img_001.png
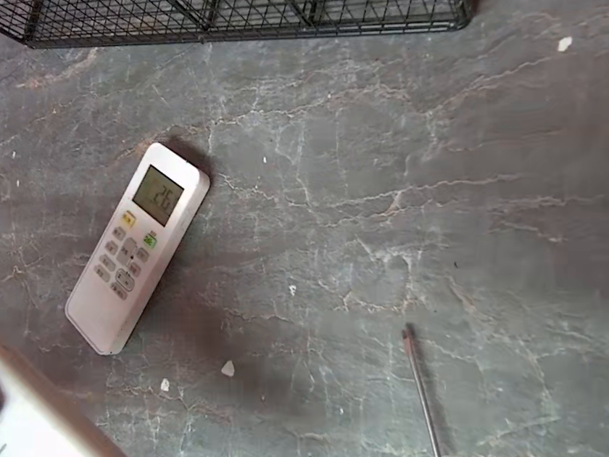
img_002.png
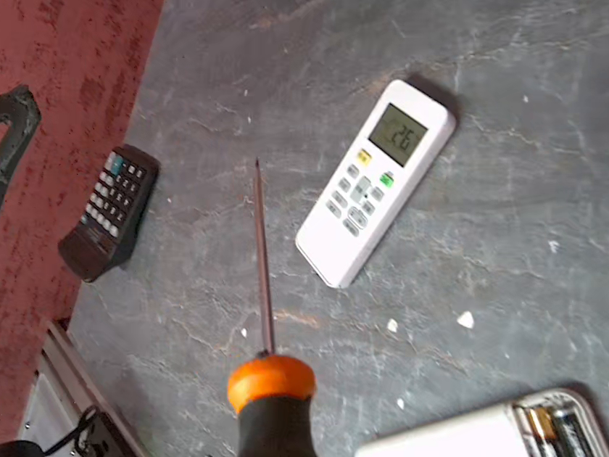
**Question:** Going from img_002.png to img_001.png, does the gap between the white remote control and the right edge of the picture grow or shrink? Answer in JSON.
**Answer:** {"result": "grow"}

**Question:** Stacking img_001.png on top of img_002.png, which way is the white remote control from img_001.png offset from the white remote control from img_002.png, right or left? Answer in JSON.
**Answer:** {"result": "left"}

